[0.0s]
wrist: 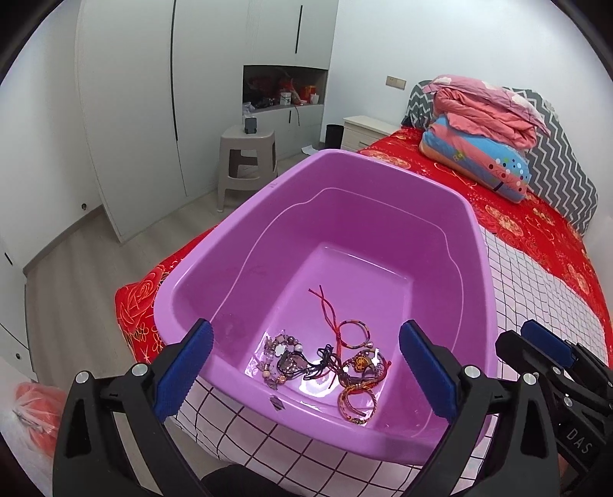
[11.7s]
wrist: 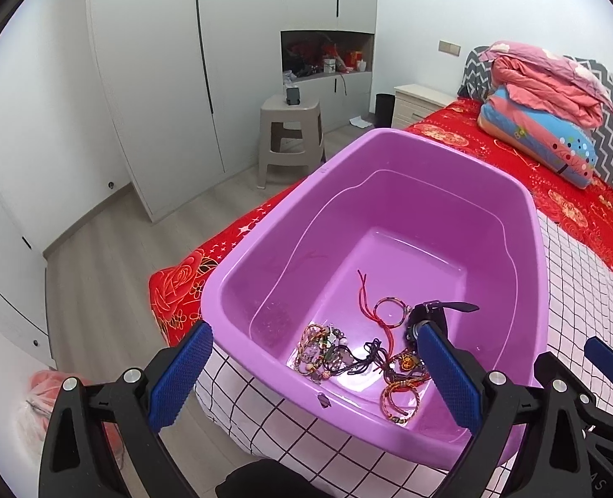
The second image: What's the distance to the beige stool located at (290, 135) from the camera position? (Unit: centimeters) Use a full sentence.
The distance between the lens and the beige stool located at (290, 135) is 138.5 cm.
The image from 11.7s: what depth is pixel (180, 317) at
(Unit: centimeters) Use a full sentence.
Looking through the camera, pixel (180, 317) is about 37.0 cm away.
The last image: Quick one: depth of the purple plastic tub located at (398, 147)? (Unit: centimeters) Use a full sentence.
The camera sees the purple plastic tub located at (398, 147) at a depth of 34.5 cm.
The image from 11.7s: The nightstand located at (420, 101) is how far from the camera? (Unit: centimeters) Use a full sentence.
The z-distance from the camera to the nightstand located at (420, 101) is 141.3 cm.
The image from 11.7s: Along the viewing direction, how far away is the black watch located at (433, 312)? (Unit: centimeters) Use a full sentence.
The black watch located at (433, 312) has a depth from the camera of 28.3 cm.
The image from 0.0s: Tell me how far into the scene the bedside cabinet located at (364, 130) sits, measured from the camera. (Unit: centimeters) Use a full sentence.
The bedside cabinet located at (364, 130) has a depth from the camera of 158.6 cm.
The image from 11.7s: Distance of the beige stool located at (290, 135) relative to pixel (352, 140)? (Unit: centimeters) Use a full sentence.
Taking depth into account, pixel (352, 140) and the beige stool located at (290, 135) are 69.1 cm apart.
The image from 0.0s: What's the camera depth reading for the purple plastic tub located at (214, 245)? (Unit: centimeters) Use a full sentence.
The estimated depth of the purple plastic tub located at (214, 245) from the camera is 18.0 cm.
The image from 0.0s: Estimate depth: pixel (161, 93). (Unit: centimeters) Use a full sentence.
Pixel (161, 93) lies at roughly 82.9 cm from the camera.
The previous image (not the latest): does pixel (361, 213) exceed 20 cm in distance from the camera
yes
